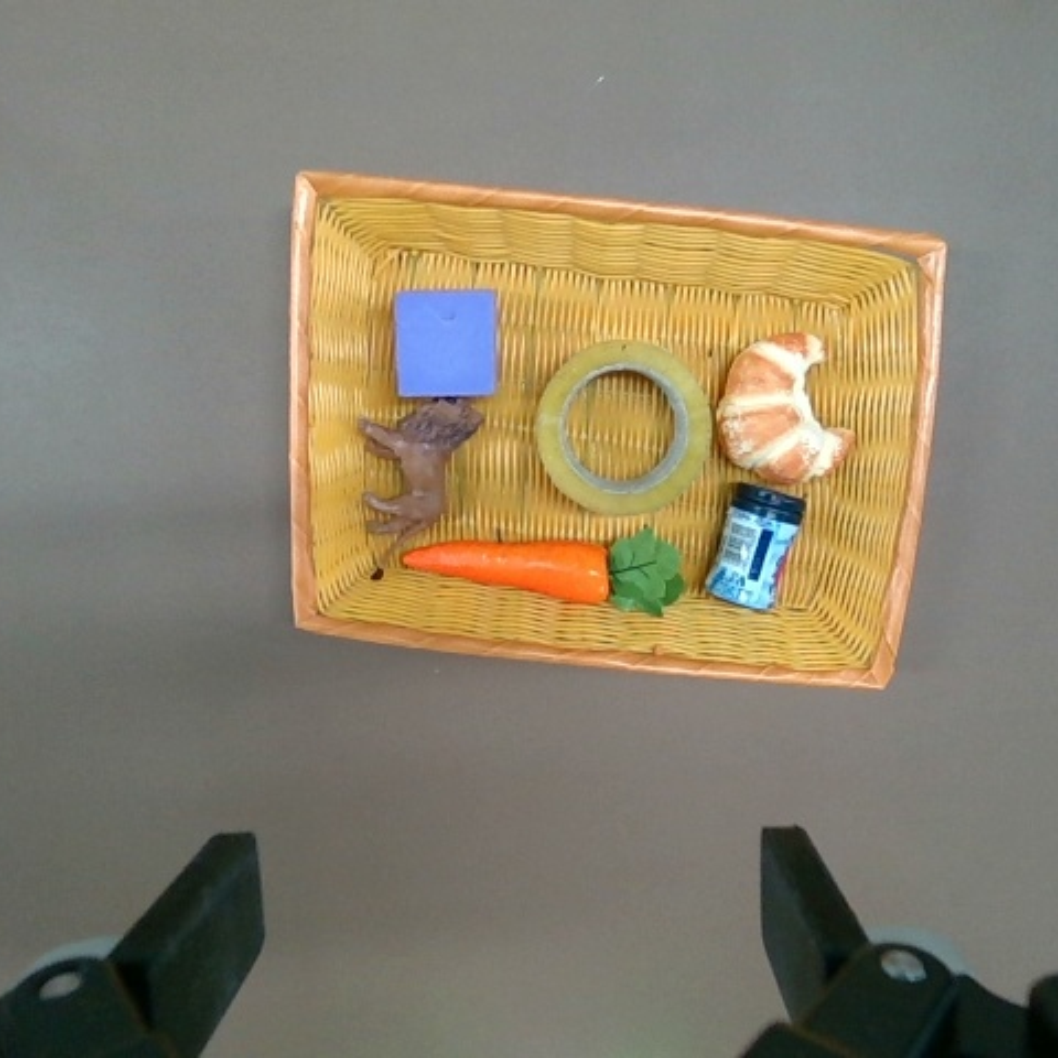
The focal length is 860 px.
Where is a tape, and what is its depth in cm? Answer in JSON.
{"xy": [664, 483], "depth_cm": 54.7}
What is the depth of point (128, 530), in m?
0.600
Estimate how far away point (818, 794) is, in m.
0.626
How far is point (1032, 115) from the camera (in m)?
0.552
